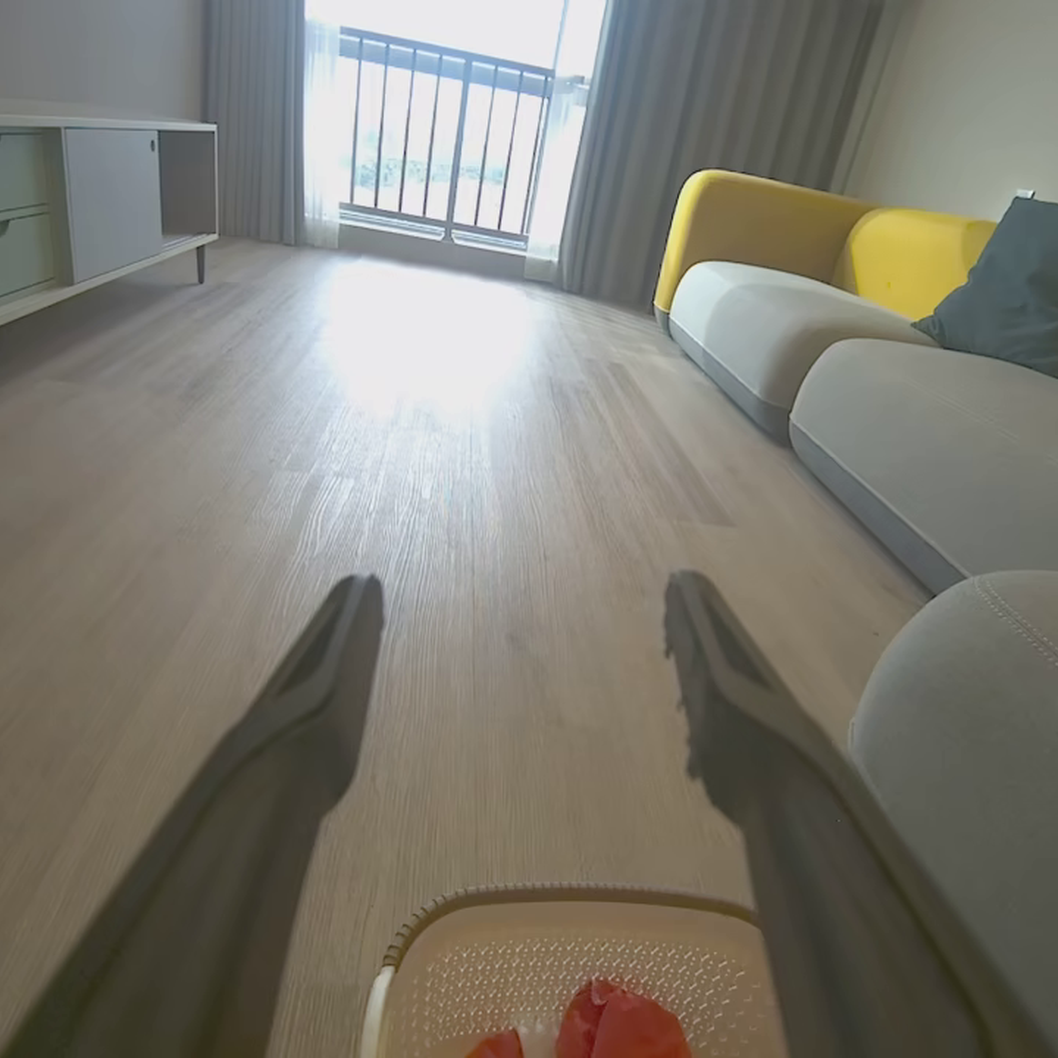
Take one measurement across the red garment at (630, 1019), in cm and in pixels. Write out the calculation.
Physical size ≈ 8.0 cm
Endpoints: (565, 1019), (676, 1019)
Size in the image = 676 - 565 = 111 px
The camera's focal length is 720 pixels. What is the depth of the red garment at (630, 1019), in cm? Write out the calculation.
Depth = focal length × physical size / size in the image = 720 × 8.0 / 111 = 51.9 cm
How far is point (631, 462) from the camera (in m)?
1.639
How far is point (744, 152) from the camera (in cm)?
341.4
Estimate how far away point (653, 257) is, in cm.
357.9
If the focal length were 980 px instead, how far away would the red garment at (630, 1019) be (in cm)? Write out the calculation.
Depth = focal length × physical size / size in the image = 980 × 8.0 / 111 = 70.6 cm
